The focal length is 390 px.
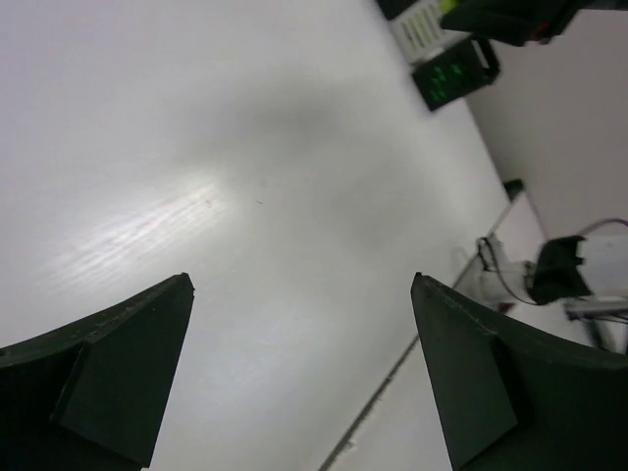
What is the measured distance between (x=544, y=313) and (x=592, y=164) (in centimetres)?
31.4

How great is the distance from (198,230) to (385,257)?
0.858ft

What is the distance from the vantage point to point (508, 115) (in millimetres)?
797

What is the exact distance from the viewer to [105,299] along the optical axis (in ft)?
0.99

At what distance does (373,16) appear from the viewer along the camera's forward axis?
614mm

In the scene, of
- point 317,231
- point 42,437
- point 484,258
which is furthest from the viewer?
point 484,258

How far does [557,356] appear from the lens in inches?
2.67

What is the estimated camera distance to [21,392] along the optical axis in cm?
6.5

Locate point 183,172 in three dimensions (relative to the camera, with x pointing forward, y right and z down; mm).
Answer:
(362, -127, -60)

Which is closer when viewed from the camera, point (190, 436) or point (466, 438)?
point (466, 438)

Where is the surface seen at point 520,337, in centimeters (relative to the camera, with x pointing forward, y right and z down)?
(8.3, 4.4, 2.2)

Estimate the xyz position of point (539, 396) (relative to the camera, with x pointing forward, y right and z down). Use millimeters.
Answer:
(65, 38, 28)

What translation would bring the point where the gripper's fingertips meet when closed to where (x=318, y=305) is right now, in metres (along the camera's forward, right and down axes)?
(0.285, 0.008, 0.060)

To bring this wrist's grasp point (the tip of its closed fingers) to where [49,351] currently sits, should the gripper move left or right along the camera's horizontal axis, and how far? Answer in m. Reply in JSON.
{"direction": "left", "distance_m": 0.047}

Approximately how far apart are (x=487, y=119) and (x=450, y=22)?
53.1 cm

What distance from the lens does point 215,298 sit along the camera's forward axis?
359 mm

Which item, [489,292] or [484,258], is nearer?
[489,292]

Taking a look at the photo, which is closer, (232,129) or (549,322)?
(232,129)

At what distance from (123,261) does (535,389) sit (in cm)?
31.7

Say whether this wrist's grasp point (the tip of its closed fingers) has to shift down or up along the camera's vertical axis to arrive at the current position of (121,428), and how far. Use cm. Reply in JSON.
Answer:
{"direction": "down", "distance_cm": 3.0}

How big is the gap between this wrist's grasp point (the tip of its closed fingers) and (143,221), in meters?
0.23

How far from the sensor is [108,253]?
30.8 centimetres

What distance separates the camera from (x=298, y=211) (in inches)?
17.39

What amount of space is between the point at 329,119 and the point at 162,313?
16.74 inches

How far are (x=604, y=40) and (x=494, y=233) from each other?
37.2 centimetres

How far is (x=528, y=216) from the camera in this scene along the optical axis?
0.84 metres

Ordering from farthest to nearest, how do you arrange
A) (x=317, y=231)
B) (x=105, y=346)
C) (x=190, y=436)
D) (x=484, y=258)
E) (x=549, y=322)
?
(x=549, y=322), (x=484, y=258), (x=317, y=231), (x=190, y=436), (x=105, y=346)
